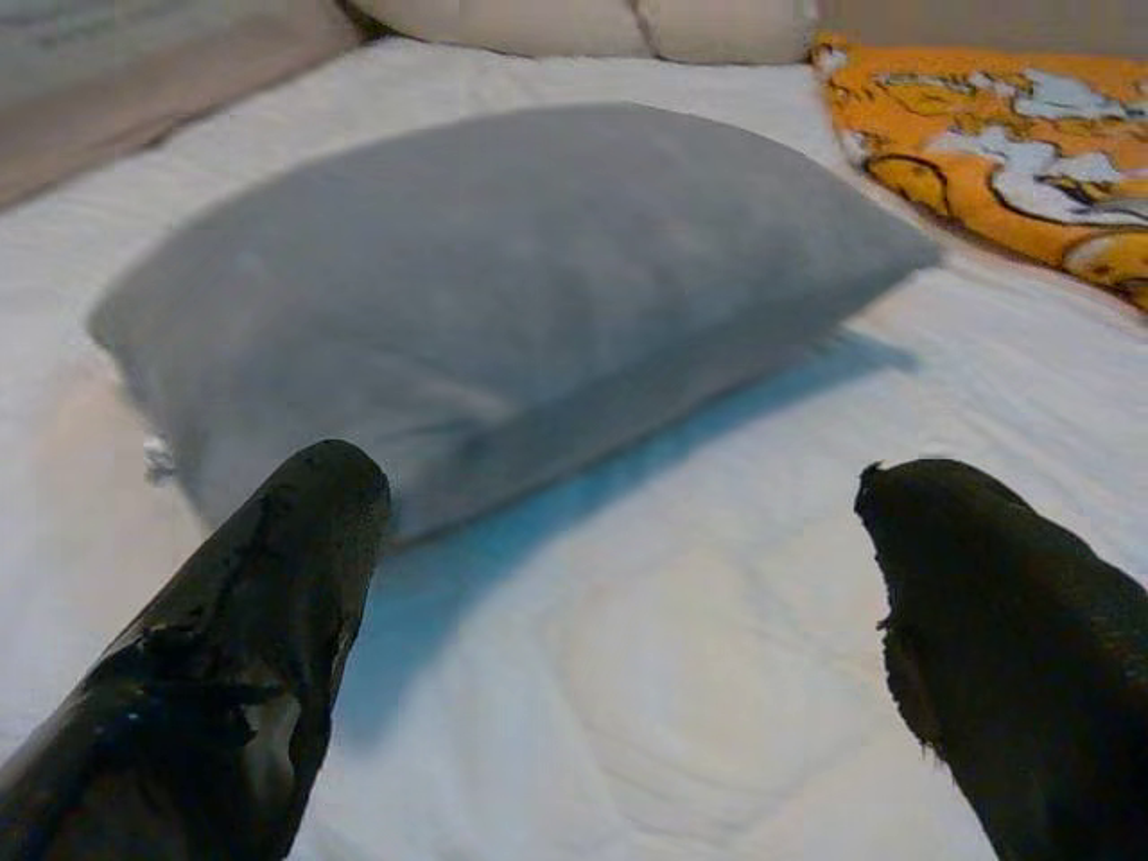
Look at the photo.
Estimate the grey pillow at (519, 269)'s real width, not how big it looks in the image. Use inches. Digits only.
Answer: 7.3
